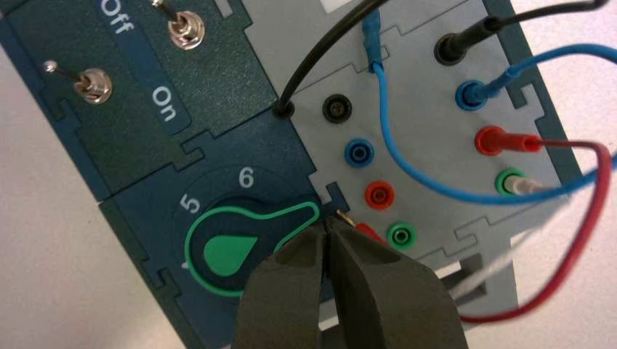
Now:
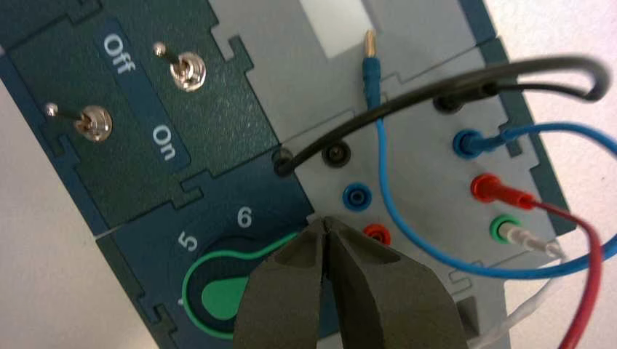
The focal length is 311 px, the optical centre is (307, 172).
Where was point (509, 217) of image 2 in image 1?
[514, 170]
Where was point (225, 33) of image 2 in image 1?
out of view
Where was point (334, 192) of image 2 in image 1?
[336, 149]
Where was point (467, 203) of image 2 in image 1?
[472, 157]
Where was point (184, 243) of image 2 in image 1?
[186, 206]
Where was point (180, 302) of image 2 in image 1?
[184, 265]
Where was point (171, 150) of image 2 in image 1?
[171, 112]
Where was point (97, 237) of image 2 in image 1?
[99, 202]
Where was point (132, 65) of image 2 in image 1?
[130, 25]
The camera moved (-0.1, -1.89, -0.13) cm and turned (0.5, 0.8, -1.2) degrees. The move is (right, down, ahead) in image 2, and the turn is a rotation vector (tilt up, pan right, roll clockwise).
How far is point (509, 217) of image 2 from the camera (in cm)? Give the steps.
Match in image 1: (514, 170)
Lens distortion: small
Without the rotation = (514, 170) rotated by (-0.5, -0.8, 1.2) degrees = (508, 177)
Shift in y = 177 - 217 = -40 px
Pixels from centre = 177 - 172 = 5 px
Depth = (focal length * move down - pixels from centre * move ahead) / shift = (311 * (-1.89) - 5 * (-0.13)) / (-40) = (-587.79 - (-0.65)) / (-40) = -587.14 / (-40) = 14.7 cm
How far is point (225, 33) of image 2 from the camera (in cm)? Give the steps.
Match in image 1: out of view, so can't triangulate
Depth: about 14.0 cm
